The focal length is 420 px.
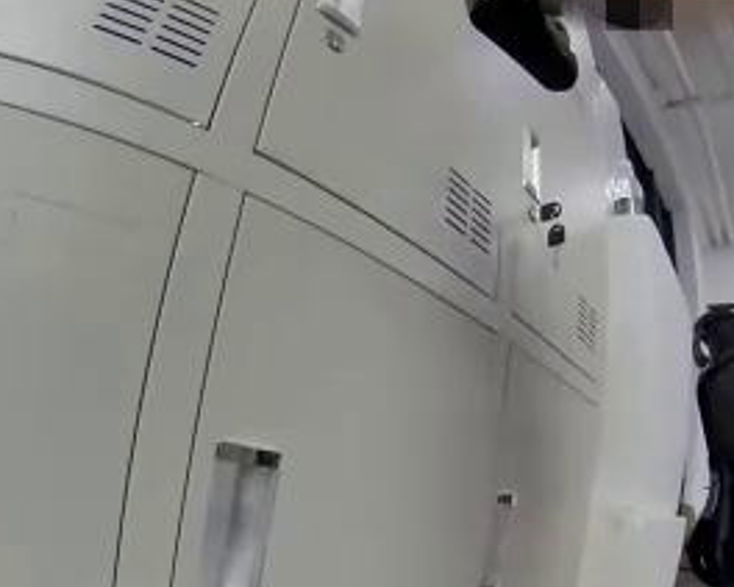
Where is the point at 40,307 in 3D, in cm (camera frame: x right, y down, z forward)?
(-14.8, -0.4, 16.5)

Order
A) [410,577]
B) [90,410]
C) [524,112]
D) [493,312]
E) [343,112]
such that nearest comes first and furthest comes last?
[90,410] < [410,577] < [343,112] < [493,312] < [524,112]

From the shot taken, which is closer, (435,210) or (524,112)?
(435,210)

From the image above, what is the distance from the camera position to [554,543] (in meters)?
0.446

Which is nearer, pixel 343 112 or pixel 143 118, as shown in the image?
pixel 143 118

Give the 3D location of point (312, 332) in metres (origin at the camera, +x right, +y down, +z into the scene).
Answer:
(-0.033, 0.023, 0.264)

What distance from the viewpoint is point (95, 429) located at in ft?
0.542

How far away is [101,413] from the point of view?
0.169 m

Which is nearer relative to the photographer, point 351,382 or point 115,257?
point 115,257

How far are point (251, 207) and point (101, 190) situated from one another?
3.38 inches

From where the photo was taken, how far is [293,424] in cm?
23.8

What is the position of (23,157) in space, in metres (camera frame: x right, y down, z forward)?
(-0.161, -0.081, 0.177)

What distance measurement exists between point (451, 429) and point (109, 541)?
270 mm

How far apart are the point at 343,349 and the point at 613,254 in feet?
2.067

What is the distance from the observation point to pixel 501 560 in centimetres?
36.3

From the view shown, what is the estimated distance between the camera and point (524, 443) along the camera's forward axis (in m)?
0.417

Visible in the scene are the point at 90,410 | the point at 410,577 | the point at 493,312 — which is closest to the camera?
the point at 90,410

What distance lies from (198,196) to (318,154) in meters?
0.098

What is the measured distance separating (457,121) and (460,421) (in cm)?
29.3

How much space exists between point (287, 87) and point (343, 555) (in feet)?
1.062

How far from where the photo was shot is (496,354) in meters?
0.403

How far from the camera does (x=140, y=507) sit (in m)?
0.167

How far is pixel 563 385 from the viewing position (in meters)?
0.502
